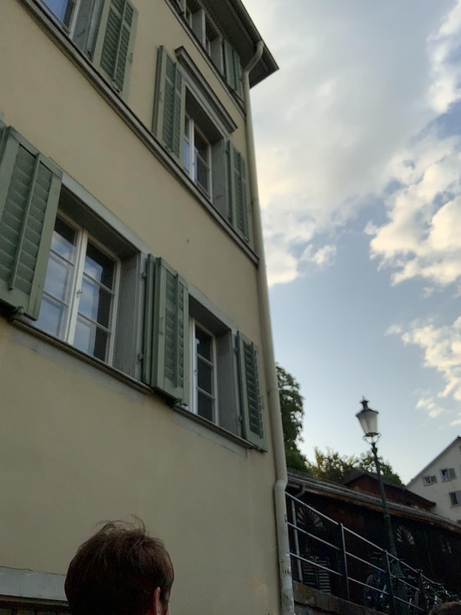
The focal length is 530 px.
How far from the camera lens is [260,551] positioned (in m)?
4.96

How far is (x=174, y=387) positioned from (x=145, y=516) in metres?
1.04

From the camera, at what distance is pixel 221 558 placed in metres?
4.16

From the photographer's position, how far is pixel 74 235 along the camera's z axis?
4.18 meters

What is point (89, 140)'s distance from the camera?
4.29m

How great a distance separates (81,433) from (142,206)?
2270mm

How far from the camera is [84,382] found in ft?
11.0

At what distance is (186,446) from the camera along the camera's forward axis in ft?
13.9

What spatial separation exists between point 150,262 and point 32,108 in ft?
4.73

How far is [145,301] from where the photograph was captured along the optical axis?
427 cm

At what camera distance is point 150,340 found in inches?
162

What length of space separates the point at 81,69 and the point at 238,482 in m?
3.88

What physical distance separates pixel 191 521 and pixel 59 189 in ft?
8.55

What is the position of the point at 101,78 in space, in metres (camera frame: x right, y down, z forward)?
(-1.16, -2.05, 4.73)

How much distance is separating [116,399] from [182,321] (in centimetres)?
117

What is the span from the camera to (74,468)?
3069mm

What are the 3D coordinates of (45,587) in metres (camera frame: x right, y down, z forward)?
(-0.90, 1.36, 2.57)

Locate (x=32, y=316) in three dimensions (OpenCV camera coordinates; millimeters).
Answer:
(-1146, 51, 3062)
